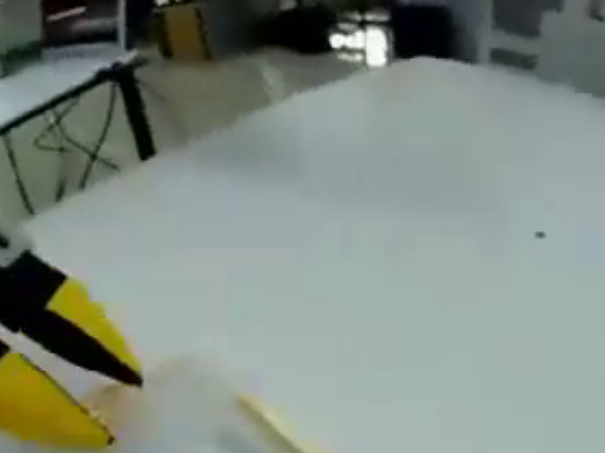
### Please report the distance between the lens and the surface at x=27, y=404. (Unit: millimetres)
I'd say 119 millimetres.

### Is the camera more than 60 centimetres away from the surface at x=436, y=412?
no

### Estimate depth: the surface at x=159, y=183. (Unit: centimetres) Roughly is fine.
I'd say 57 centimetres.

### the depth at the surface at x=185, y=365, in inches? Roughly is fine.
Close to 12 inches.

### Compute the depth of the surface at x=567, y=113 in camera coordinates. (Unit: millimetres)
That's 695 millimetres.

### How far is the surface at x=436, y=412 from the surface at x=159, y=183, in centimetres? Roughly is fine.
Roughly 44 centimetres.

